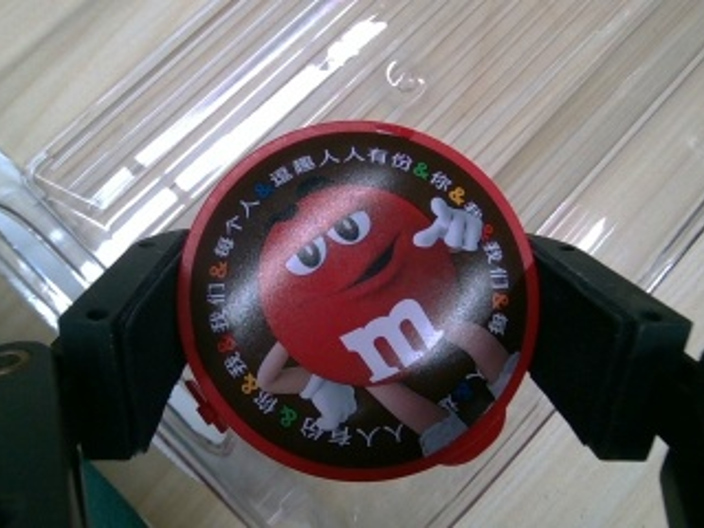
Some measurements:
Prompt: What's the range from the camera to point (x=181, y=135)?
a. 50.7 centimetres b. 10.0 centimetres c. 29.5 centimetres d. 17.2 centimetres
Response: d. 17.2 centimetres

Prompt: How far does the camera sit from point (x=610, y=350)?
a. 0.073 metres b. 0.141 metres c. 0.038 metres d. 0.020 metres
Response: a. 0.073 metres

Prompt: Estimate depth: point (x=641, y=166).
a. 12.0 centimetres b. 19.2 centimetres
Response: b. 19.2 centimetres

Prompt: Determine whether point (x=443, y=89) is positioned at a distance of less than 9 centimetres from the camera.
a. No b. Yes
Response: a. No

